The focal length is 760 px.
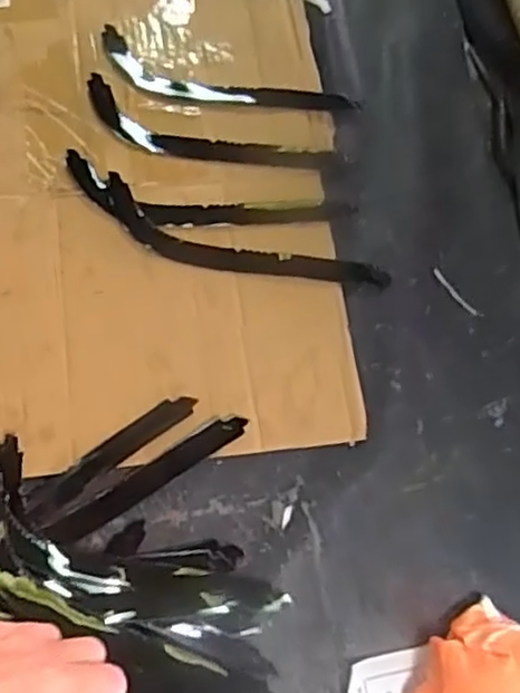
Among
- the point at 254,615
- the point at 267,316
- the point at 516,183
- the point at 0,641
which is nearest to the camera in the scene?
the point at 0,641

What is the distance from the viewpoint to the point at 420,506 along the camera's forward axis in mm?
522

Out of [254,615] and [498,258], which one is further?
[498,258]

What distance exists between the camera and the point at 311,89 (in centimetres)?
60.4

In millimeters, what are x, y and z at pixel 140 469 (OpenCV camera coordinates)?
(-80, 80, 500)

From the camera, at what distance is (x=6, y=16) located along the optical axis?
591mm

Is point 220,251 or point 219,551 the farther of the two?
point 220,251

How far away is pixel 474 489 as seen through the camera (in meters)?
0.527

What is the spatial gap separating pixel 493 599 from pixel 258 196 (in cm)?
31.0

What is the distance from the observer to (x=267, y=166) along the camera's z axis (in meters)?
0.575

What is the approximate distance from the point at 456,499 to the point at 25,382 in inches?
11.68

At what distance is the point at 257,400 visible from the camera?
0.514 metres

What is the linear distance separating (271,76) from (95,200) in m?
0.178

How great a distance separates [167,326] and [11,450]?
0.133 meters

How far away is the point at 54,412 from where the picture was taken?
50.4 centimetres

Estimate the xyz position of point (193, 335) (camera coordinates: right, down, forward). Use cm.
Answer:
(-4.7, -0.8, 52.5)

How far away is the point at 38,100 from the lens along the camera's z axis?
0.568 meters

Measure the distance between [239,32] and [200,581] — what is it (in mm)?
425

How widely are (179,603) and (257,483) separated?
90mm

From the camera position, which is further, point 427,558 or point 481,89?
point 481,89

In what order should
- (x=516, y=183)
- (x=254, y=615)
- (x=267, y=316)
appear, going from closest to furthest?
(x=254, y=615), (x=267, y=316), (x=516, y=183)

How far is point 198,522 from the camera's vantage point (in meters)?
0.499

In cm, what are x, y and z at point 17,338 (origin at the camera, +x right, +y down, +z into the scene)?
(-16.9, -0.5, 51.1)
